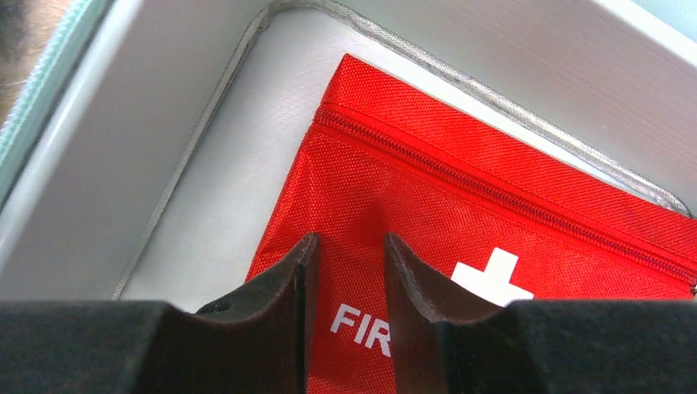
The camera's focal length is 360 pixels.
hmm, the red first-aid pouch at (493,198)... left of my hand or right?
Right.
Along the direction of approach, how far does the red first-aid pouch at (493,198) lie ahead of the tips?
14 mm.
